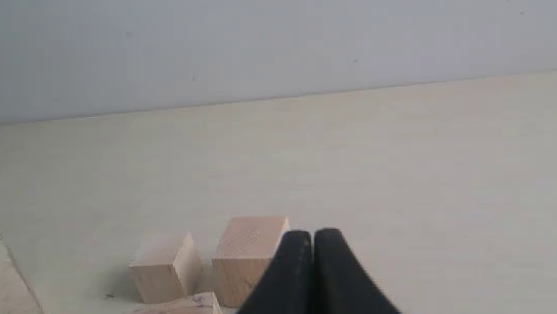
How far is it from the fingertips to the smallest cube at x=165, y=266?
Straight-line range from the fingertips to the smallest cube at x=165, y=266: 11.8 in.
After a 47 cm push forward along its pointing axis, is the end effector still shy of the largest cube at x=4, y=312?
No.
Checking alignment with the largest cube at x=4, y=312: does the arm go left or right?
To bring the tool in line with the largest cube at x=4, y=312, nudge it left.
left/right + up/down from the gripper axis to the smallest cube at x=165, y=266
Aligning the claw with the smallest cube at x=165, y=266 in the gripper's frame takes 4.2 in to the left and 6.4 in down.
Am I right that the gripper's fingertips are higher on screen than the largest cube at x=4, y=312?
Yes.
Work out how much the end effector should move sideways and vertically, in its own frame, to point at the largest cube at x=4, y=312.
In the gripper's frame, pointing the fingers straight at the largest cube at x=4, y=312 calls for a shift of 8.4 in to the left and 7.0 in down.
